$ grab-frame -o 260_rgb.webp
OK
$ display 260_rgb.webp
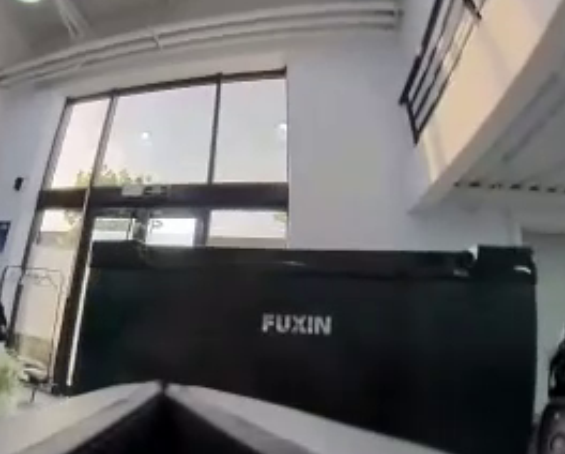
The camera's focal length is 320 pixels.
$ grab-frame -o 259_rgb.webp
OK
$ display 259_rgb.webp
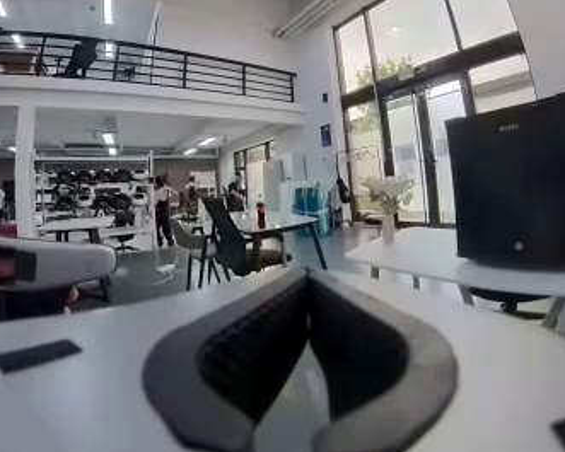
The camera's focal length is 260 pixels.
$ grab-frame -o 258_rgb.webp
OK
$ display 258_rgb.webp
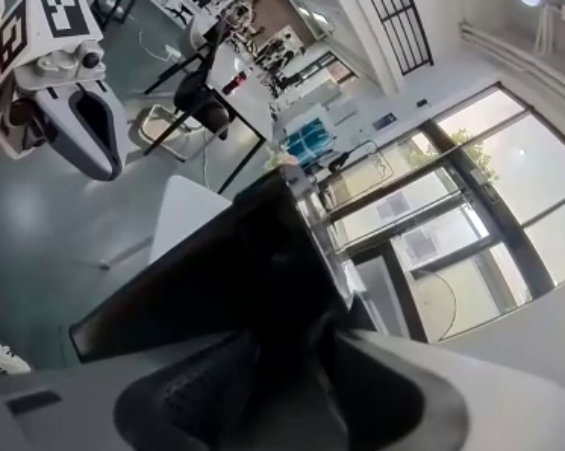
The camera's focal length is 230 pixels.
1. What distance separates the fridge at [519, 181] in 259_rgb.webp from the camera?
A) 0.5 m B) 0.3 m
A
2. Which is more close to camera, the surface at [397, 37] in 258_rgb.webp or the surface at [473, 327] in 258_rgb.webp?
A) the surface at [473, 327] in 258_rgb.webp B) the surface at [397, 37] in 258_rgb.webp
A
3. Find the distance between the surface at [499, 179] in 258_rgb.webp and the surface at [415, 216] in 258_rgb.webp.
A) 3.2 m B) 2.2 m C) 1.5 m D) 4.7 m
C
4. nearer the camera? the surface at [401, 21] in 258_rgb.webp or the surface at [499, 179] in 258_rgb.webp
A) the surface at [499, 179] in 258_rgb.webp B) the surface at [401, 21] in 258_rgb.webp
A
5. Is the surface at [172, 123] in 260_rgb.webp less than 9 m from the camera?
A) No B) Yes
B
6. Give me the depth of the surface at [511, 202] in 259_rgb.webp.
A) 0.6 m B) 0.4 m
A
